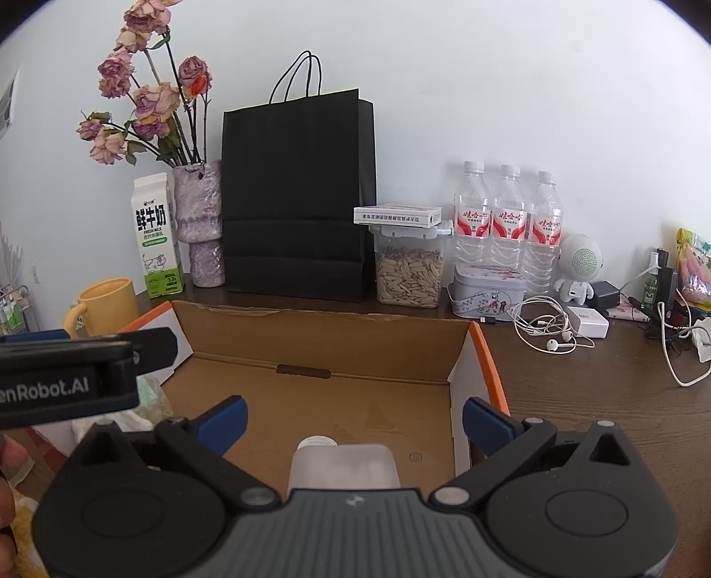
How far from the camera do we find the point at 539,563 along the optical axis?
0.113ft

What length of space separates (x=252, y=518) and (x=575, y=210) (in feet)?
2.040

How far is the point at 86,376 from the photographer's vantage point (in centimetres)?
7.9

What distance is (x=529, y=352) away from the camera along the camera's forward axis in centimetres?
36.7

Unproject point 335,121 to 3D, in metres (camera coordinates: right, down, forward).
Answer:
(-0.030, -0.287, 0.414)

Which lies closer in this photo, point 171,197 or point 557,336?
point 557,336

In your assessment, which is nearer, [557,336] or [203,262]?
[557,336]

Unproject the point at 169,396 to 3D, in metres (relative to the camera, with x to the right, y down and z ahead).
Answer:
(-0.189, 0.076, 0.292)

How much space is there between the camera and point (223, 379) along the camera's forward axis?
32.3 cm

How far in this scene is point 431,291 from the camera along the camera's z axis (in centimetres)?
47.6

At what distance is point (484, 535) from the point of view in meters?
0.044

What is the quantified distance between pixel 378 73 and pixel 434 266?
1.176 feet

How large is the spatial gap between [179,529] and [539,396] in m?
0.330

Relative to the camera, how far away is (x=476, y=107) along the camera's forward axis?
44.1 centimetres

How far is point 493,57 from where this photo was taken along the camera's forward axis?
0.389 meters

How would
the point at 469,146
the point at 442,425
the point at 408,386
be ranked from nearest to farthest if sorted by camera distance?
the point at 442,425
the point at 408,386
the point at 469,146

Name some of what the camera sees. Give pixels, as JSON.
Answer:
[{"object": "translucent white bottle", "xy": [342, 463]}]

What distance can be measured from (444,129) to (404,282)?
27.6 centimetres
